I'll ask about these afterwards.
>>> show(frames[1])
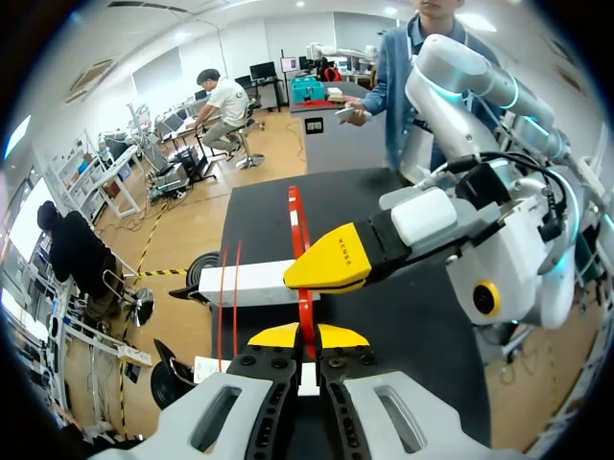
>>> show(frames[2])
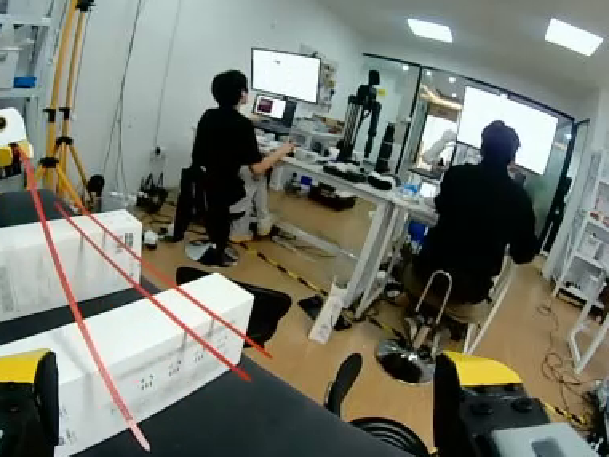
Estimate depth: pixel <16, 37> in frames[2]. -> 0.97 m.
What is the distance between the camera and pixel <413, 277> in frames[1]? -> 0.51 m.
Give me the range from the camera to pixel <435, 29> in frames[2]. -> 3.72 m.
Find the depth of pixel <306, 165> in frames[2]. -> 1.95 m.
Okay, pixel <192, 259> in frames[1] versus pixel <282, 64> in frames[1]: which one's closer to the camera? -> Pixel <192, 259> in frames[1].
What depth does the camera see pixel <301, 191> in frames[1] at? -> 0.76 m.
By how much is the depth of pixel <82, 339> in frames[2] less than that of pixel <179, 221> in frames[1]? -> 1.66 m.
